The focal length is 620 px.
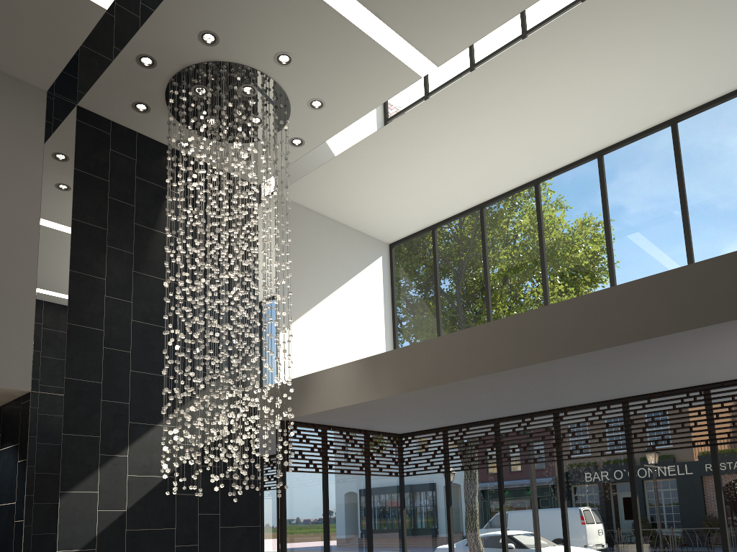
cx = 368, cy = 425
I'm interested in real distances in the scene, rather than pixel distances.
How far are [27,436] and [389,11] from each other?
5067mm

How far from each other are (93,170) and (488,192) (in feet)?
16.5

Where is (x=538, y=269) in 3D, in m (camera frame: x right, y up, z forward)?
(2.24, 2.04, 8.17)

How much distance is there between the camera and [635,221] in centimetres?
733

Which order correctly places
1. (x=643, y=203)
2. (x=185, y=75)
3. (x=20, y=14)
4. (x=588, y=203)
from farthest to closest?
(x=588, y=203)
(x=643, y=203)
(x=185, y=75)
(x=20, y=14)

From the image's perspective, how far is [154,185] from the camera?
7099 millimetres

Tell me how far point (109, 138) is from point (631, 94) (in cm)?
568

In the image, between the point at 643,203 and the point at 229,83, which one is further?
the point at 643,203

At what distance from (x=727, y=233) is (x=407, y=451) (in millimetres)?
4939

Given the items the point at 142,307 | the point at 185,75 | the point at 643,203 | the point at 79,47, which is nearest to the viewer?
the point at 79,47

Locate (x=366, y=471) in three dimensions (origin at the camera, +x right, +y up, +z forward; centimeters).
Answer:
(-3, -68, 894)

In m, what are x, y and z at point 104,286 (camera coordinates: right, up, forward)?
(-2.77, 1.45, 6.50)

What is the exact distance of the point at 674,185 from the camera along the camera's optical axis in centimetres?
705

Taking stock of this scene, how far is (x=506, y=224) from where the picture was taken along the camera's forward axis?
8.58 metres

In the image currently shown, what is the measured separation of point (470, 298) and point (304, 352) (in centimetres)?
251

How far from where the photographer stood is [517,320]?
563 centimetres

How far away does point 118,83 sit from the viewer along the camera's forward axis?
6.26 meters

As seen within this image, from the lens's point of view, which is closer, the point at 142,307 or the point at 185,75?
the point at 185,75

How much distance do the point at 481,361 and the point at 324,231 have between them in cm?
423

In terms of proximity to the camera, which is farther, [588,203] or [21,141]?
[588,203]

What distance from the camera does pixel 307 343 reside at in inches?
334

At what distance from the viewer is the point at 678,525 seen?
6.70 m

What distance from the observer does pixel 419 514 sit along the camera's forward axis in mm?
9180
